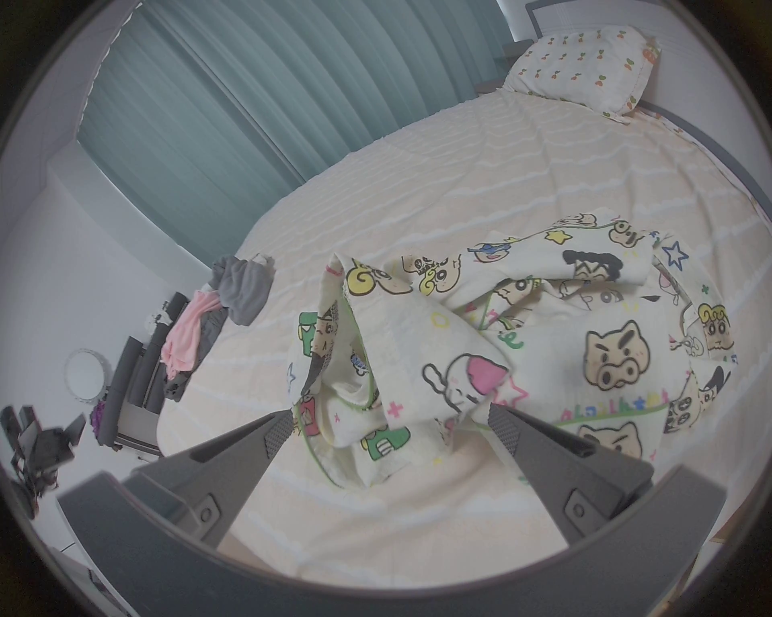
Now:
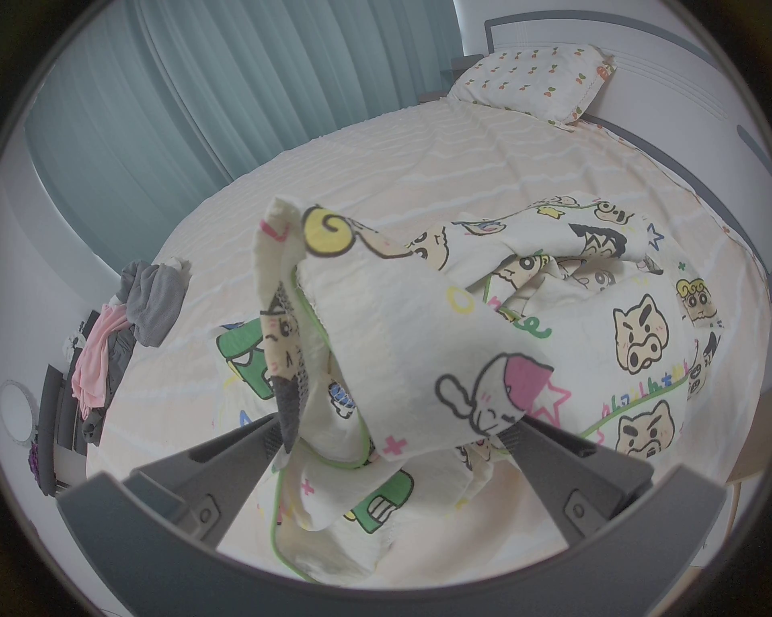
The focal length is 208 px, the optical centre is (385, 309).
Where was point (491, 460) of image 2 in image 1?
[467, 429]
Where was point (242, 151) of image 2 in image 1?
[310, 153]
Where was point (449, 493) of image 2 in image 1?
[440, 444]
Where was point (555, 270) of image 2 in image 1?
[551, 290]
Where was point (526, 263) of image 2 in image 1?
[520, 285]
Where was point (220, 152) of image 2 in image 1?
[290, 155]
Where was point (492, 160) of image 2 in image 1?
[536, 168]
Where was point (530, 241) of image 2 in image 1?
[521, 269]
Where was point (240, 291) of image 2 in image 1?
[318, 287]
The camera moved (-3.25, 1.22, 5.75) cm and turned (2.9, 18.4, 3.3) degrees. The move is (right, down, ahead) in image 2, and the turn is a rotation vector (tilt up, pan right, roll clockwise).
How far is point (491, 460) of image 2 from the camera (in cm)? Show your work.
Same point in image 1: (467, 429)
Lens distortion: too large to triangulate
Depth by eye: about 9.0 cm
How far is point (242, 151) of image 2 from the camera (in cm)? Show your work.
Same point in image 1: (310, 153)
Lens distortion: too large to triangulate
Depth by eye: about 93.4 cm
